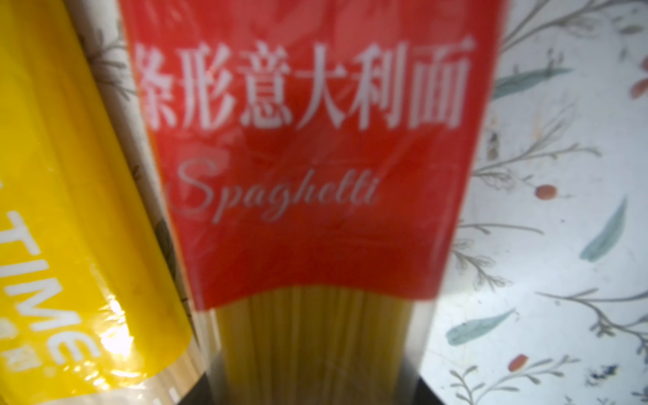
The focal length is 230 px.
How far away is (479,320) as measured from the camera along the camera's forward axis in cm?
10.4

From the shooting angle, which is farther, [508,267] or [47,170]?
[508,267]

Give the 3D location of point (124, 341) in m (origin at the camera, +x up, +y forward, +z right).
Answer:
(-0.048, 0.081, -0.067)

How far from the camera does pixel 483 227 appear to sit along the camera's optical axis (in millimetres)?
89

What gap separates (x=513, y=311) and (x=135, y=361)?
15.7 cm

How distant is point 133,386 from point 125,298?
0.118ft

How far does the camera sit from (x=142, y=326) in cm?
8.3

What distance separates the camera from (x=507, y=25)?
0.07m

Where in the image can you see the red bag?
(308,140)

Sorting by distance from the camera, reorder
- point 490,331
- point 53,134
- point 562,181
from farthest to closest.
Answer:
point 490,331 → point 562,181 → point 53,134

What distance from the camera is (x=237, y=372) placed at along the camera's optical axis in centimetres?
6.2

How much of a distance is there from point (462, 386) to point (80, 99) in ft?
0.64

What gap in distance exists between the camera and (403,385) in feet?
0.20

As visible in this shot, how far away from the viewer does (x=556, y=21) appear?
67 mm

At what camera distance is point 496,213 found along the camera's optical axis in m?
0.09

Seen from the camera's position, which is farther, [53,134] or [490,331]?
[490,331]

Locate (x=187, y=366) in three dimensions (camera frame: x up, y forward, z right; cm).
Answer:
(-6.9, 9.8, -5.4)

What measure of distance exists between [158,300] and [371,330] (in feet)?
0.26
